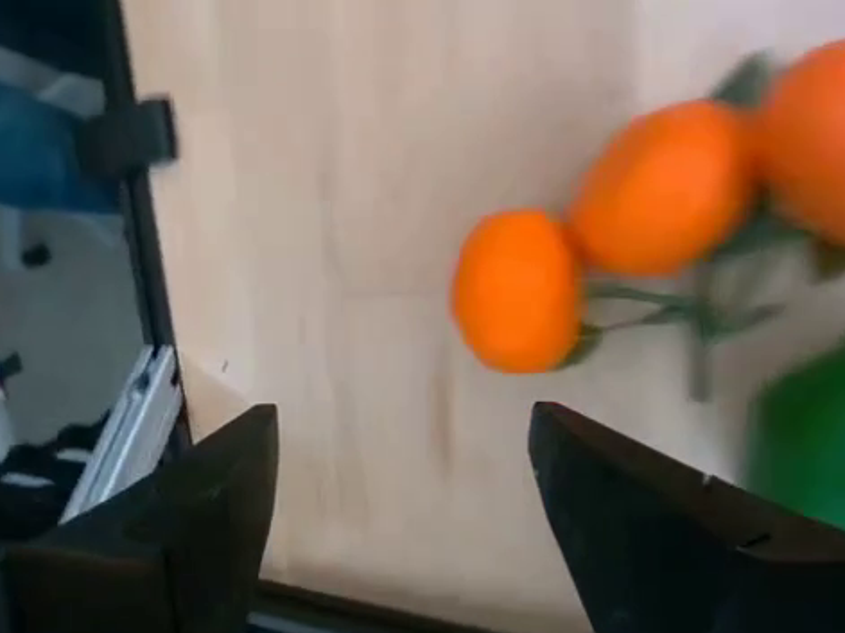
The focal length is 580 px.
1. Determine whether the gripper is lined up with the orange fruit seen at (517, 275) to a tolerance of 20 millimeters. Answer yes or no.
no
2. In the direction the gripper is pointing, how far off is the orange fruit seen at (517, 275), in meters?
0.040
